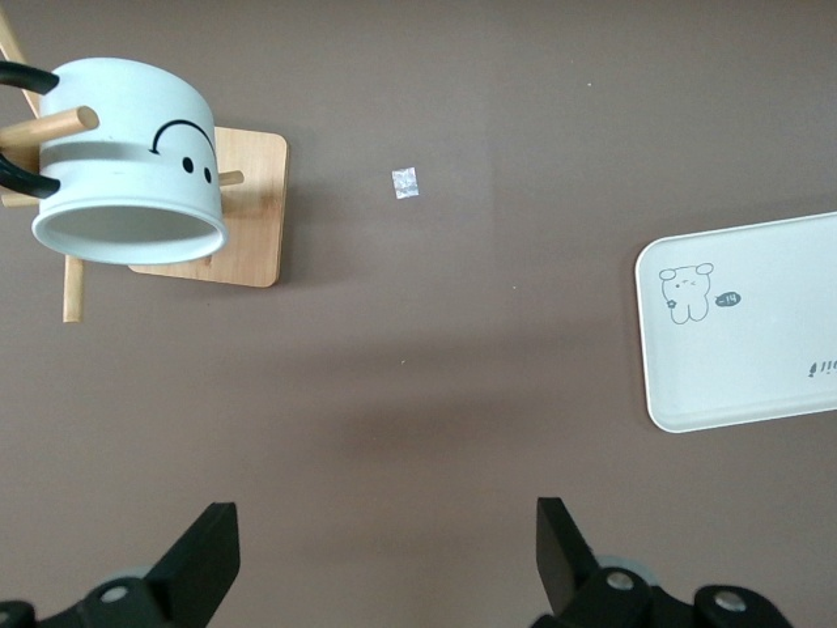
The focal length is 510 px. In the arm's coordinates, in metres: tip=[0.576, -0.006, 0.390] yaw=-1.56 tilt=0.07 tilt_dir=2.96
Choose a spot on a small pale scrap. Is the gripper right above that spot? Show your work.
Small pale scrap: at (407, 183)
Going straight down, the gripper lands at: (418, 320)
Error right in the picture ≈ -0.008 m
Error up in the picture ≈ 0.147 m
Picture right, in the arm's axes = (cos(yaw), sin(yaw)) = (cos(-1.56), sin(-1.56)) = (0.011, -1.000)
Picture up, in the arm's axes = (-sin(yaw), cos(yaw)) = (1.000, 0.011)
Move = error right × picture right + error up × picture up = -0.008 × (0.011, -1.000) + 0.147 × (1.000, 0.011) = (0.147, 0.010) m
Goal = tip + move = (0.576, -0.006) + (0.147, 0.010) = (0.723, 0.004) m
Length of the move = √(0.147² + 0.010²) = 0.147 m
Lined up (within 0.02 m)? 0.147 ≥ 0.02, so no
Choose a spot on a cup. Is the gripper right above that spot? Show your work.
Cup: at (132, 172)
Going straight down, the gripper lands at: (418, 320)
Error right in the picture ≈ -0.134 m
Error up in the picture ≈ 0.123 m
Picture right, in the arm's axes = (cos(yaw), sin(yaw)) = (cos(-1.56), sin(-1.56)) = (0.011, -1.000)
Picture up, in the arm's axes = (-sin(yaw), cos(yaw)) = (1.000, 0.011)
Move = error right × picture right + error up × picture up = -0.134 × (0.011, -1.000) + 0.123 × (1.000, 0.011) = (0.122, 0.135) m
Goal = tip + move = (0.576, -0.006) + (0.122, 0.135) = (0.698, 0.129) m
Length of the move = √(0.122² + 0.135²) = 0.182 m
Lined up (within 0.02 m)? 0.182 ≥ 0.02, so no
